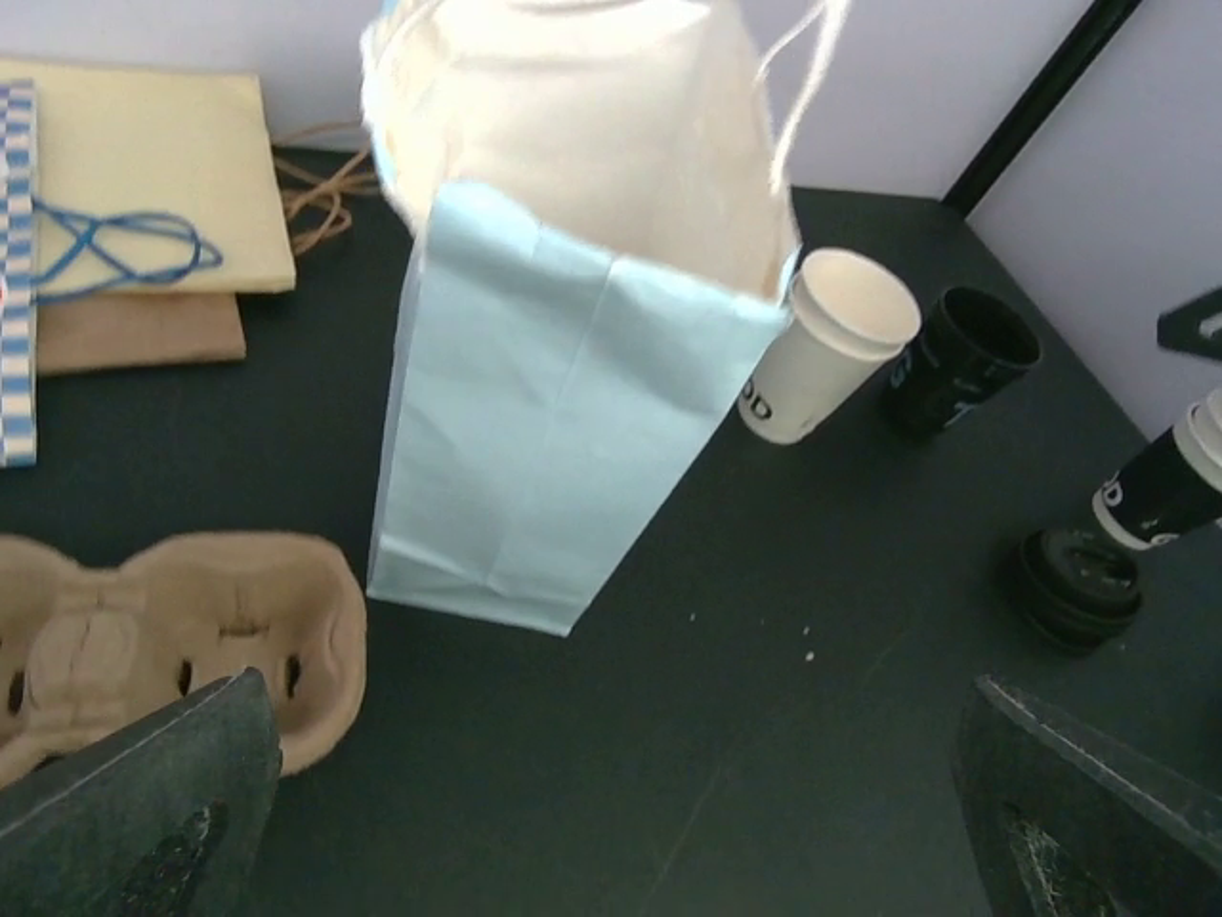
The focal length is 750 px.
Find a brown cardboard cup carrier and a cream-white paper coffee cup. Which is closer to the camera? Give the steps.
Brown cardboard cup carrier: pixel (104, 648), depth ≈ 29.8 cm
Cream-white paper coffee cup: pixel (854, 310), depth ≈ 50.6 cm
Compare the depths: 29.8 < 50.6
Closer: brown cardboard cup carrier
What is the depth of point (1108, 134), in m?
0.80
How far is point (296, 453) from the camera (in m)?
0.44
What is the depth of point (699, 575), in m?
0.48
